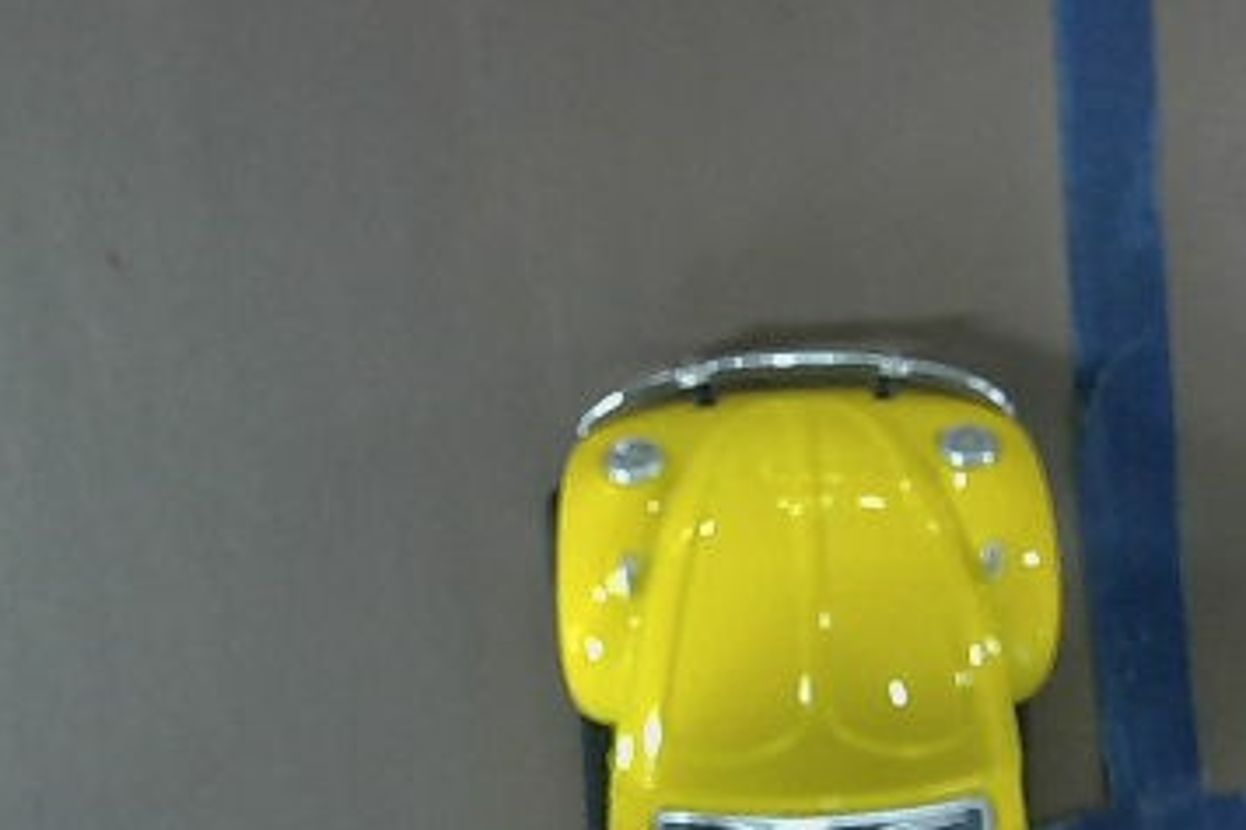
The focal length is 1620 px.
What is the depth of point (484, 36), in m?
0.163
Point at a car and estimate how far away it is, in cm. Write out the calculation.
Pixel: (806, 541)
Endpoints: (603, 803), (1023, 803)
Span in pixels = 1023 - 603 = 420 px
True span ≈ 3.8 cm
Distance = focal length × true span / span in pixels = 1620 × 3.8 / 420 = 14.7 cm
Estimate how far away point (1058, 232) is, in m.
0.167
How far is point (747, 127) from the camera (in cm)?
16.5
